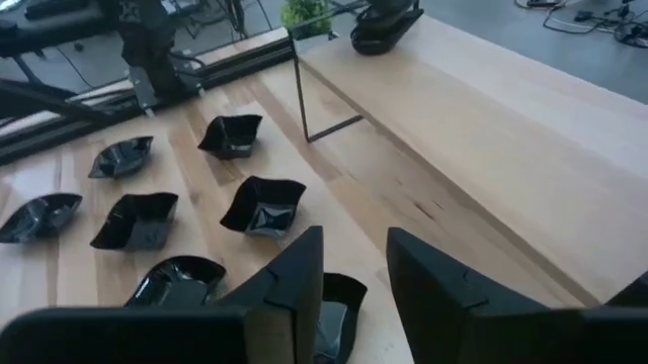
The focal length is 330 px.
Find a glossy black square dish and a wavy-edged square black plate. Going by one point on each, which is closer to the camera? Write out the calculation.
Glossy black square dish: pixel (136, 228), depth ≈ 42.4 cm
Wavy-edged square black plate: pixel (119, 161), depth ≈ 51.0 cm
Depths: 42.4 < 51.0
Answer: glossy black square dish
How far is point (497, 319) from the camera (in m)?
0.05
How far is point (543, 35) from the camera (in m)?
2.37
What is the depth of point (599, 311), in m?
0.04
